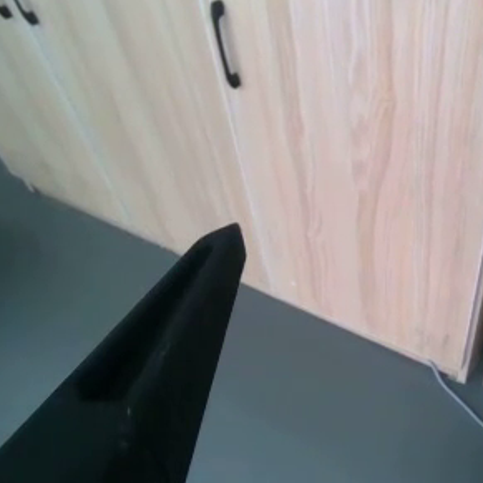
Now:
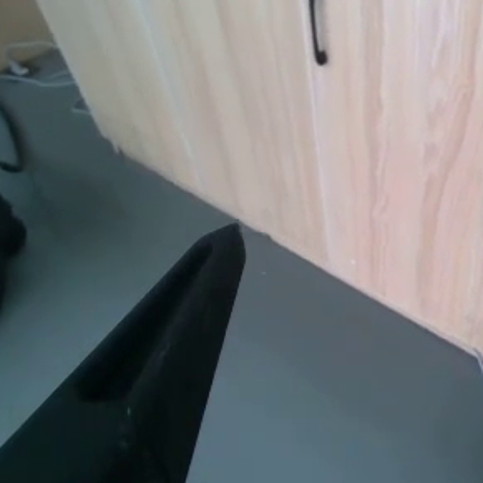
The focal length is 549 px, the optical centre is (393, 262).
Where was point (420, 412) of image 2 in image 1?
[379, 430]
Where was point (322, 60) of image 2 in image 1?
[236, 83]
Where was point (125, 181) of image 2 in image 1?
[42, 221]
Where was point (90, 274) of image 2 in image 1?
[11, 326]
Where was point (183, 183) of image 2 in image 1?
[106, 217]
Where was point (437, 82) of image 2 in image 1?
[356, 98]
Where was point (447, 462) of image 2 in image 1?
[411, 478]
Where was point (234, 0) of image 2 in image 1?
[134, 25]
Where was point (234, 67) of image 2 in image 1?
[144, 94]
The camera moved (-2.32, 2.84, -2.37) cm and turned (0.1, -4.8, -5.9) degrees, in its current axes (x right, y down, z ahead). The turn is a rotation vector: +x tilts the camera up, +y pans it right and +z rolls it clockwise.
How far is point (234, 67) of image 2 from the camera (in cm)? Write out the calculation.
Same point in image 1: (144, 94)
Lens distortion: small
Corrected for the turn = (144, 94) rotated by (-0.1, 4.8, 5.9) degrees = (215, 79)
Shift in x = 215 - 234 = -19 px
Pixels from centre = 215 - 393 = -178 px
Depth = (focal length * move right - pixels from centre * move ahead) / shift = (549 * (-2.32) - (-178) * (-2.37)) / (-19) = (-1273.68 - 421.86) / (-19) = -1695.54 / (-19) = 89.2 cm
